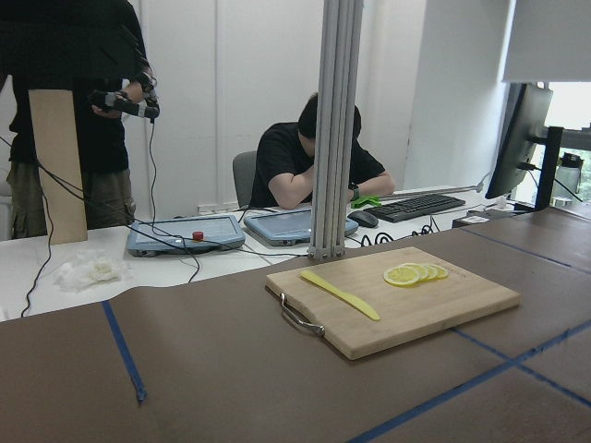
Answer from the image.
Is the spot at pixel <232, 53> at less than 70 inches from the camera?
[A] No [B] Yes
A
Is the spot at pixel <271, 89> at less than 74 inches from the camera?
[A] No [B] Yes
A
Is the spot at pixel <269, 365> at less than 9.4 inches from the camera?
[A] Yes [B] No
B
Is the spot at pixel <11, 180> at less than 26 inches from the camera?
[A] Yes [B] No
B
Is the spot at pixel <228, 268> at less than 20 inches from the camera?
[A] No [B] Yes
A
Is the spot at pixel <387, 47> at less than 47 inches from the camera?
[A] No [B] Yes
A
